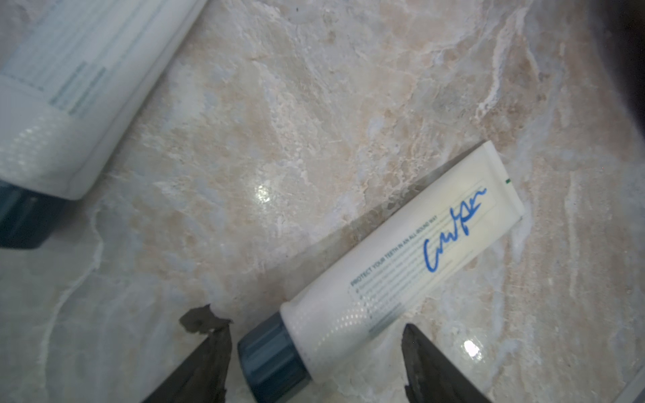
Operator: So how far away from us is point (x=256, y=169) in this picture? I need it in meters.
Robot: 0.111 m
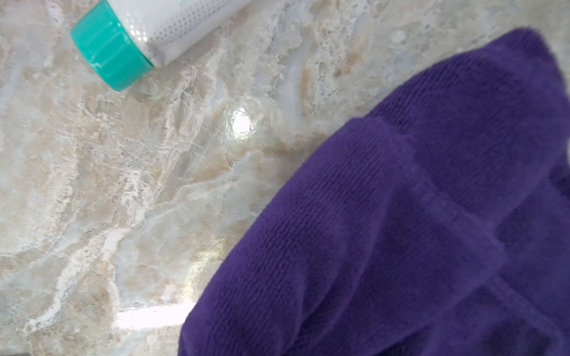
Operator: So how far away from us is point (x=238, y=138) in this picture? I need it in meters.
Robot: 0.138 m
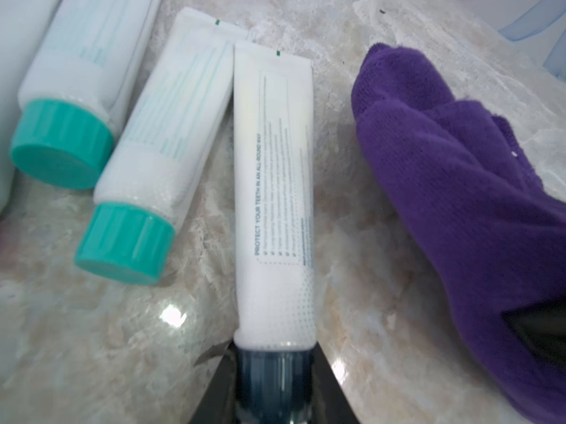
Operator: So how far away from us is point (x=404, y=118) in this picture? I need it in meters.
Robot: 0.098 m
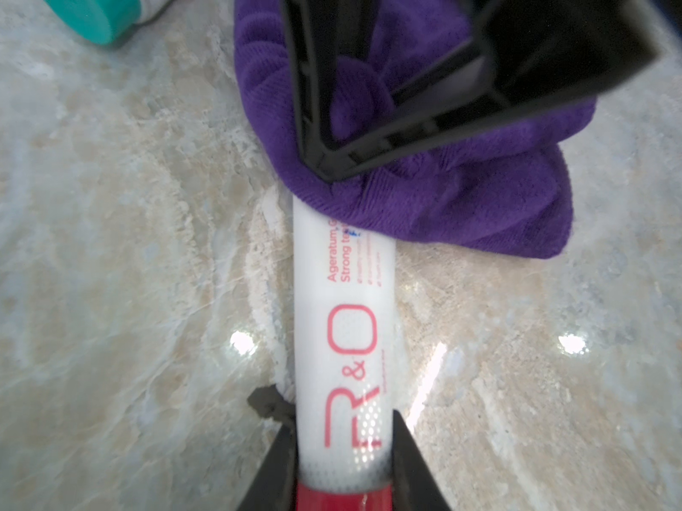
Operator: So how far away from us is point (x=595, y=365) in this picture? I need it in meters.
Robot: 0.125 m
